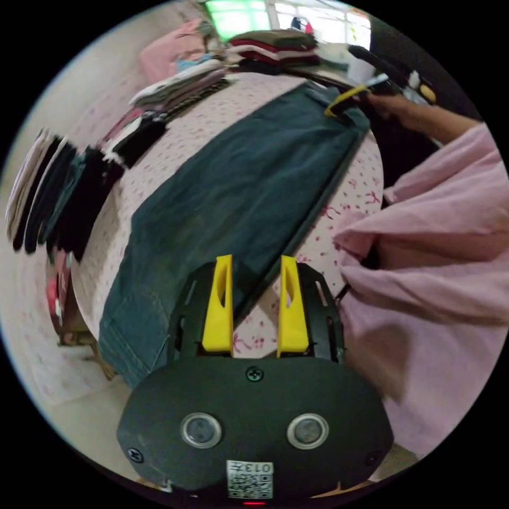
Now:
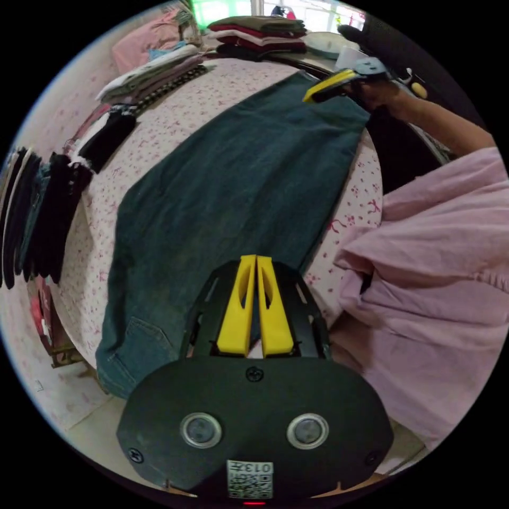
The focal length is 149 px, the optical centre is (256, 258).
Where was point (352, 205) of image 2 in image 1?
[349, 196]
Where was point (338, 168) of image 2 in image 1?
[332, 161]
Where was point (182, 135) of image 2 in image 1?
[204, 140]
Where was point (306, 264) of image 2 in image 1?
[295, 245]
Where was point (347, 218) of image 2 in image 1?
[342, 206]
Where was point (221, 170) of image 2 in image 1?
[228, 165]
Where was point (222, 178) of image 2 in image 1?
[228, 171]
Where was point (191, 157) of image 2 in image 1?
[206, 155]
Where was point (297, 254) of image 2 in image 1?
[285, 233]
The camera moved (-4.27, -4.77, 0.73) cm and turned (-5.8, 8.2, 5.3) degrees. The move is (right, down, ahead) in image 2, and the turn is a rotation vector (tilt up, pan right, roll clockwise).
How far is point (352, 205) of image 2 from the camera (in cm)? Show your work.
Same point in image 1: (349, 196)
Lens distortion: too large to triangulate
Depth by eye ≈ 19.2 cm
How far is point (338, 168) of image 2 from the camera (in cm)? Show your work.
Same point in image 1: (332, 161)
Lens distortion: too large to triangulate
Depth by eye ≈ 17.4 cm
